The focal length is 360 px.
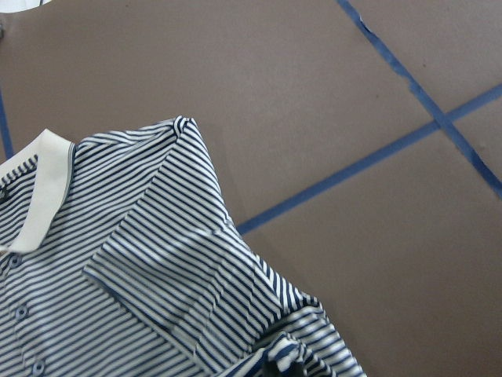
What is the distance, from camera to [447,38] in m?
0.355

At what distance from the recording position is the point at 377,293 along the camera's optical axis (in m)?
0.284

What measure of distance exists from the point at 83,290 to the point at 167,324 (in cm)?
8.8

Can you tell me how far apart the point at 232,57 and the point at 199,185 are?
158mm

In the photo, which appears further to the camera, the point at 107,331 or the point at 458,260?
the point at 107,331

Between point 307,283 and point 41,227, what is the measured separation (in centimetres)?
25.7

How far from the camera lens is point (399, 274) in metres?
0.286

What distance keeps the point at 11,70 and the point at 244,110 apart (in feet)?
1.000

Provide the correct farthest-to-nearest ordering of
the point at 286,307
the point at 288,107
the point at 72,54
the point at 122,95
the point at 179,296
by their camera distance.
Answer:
the point at 72,54 → the point at 122,95 → the point at 288,107 → the point at 179,296 → the point at 286,307

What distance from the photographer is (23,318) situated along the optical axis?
0.319 meters

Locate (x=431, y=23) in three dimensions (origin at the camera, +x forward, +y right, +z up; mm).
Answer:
(365, 181, 166)

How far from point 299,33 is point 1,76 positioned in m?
0.363

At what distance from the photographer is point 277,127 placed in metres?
0.352

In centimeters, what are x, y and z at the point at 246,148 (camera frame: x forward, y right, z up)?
(35.0, -0.5, 3.8)

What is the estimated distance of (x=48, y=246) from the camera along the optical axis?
34.2 centimetres

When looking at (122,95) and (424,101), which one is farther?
(122,95)

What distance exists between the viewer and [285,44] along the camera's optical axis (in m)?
0.387

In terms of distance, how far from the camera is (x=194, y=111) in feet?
1.231

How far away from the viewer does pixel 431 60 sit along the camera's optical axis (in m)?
0.350

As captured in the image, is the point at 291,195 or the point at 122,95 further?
the point at 122,95

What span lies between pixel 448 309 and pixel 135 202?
0.900 feet

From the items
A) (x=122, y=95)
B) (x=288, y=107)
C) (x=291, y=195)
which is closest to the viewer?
(x=291, y=195)

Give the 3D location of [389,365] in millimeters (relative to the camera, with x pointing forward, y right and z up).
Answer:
(265, 101, -130)
